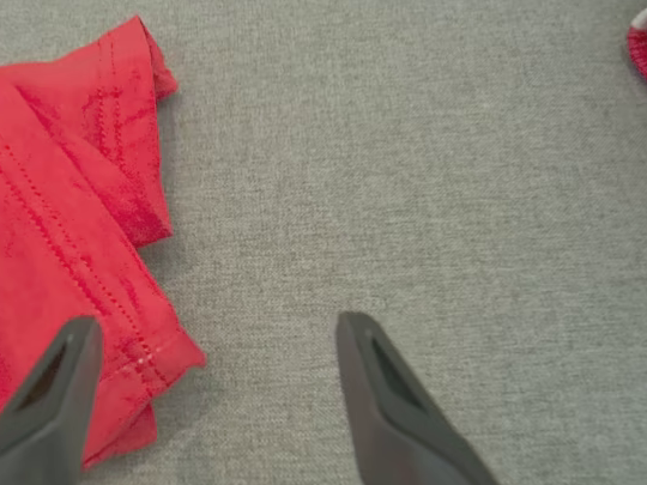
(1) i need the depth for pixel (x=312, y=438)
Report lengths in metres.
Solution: Roughly 0.162 metres.
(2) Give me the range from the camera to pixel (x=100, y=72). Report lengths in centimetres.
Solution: Roughly 18.8 centimetres.
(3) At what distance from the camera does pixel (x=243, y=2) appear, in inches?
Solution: Roughly 9.7 inches.
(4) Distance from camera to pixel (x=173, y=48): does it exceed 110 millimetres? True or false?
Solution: True.
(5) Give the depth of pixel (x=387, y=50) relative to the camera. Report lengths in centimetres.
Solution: Roughly 23.5 centimetres.
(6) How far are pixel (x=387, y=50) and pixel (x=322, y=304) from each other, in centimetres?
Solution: Roughly 10.8 centimetres.
